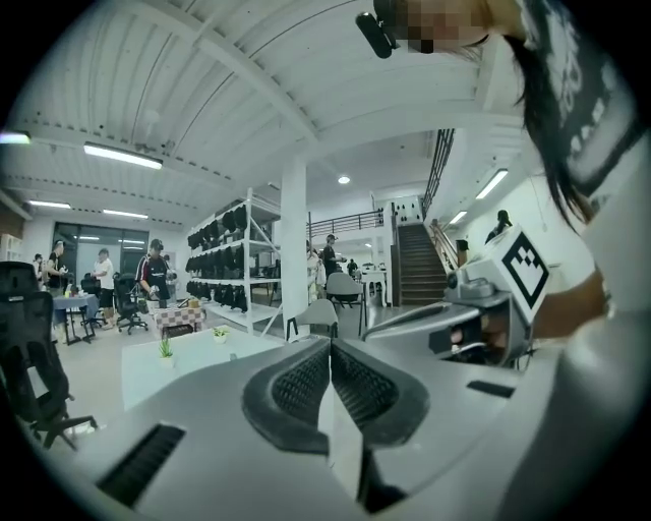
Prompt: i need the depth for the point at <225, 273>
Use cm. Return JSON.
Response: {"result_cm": 191.8}

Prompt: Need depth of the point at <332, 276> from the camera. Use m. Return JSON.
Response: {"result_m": 1.942}

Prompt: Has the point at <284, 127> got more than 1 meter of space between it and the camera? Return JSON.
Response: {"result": true}

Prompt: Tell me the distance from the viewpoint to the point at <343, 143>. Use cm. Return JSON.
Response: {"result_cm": 162.7}

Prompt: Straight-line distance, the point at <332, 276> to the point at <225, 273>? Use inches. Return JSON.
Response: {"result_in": 58.5}

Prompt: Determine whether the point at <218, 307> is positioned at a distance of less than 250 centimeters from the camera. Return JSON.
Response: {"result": true}

